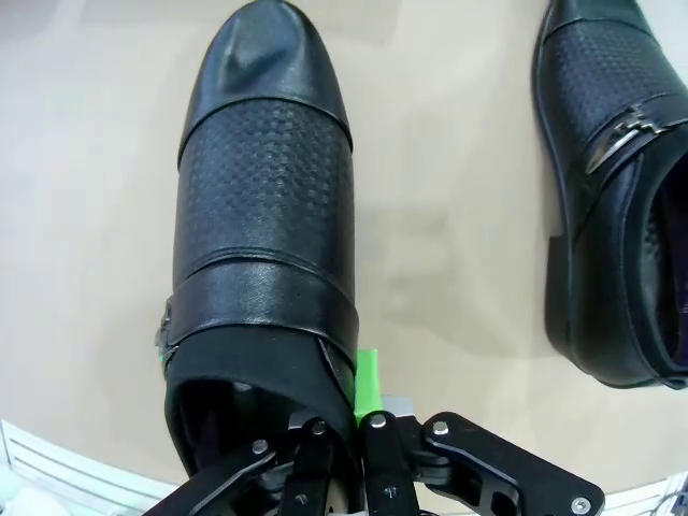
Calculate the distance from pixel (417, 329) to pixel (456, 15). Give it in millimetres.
Around 189 millimetres.
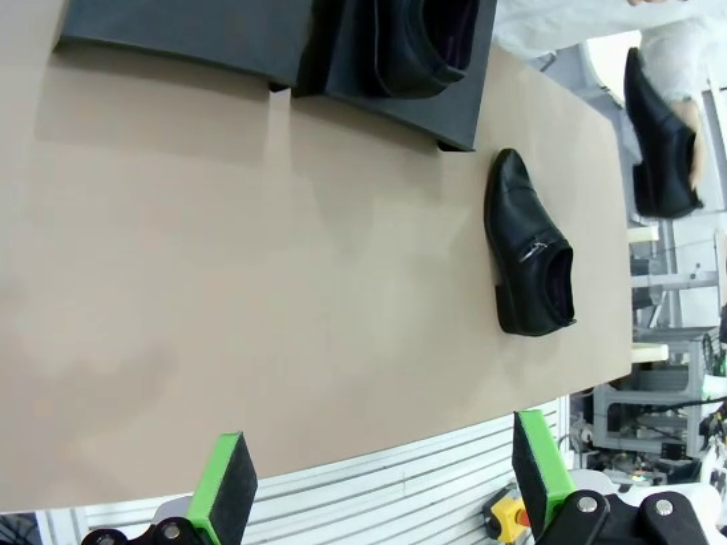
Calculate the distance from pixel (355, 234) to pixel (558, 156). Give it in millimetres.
Around 501 millimetres.
